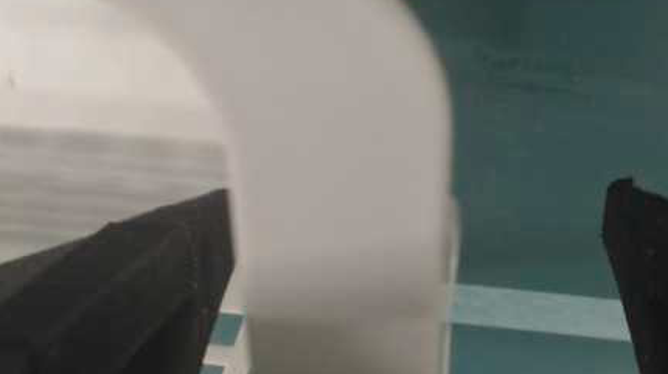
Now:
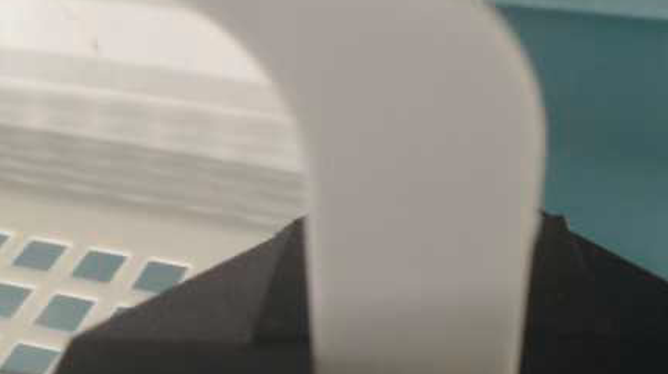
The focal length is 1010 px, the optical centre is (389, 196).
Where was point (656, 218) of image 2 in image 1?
out of view
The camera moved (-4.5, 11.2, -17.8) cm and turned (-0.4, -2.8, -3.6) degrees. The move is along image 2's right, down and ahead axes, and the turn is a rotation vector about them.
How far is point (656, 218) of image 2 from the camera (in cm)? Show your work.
Same point in image 1: out of view, so can't triangulate
Depth ≈ 47.1 cm
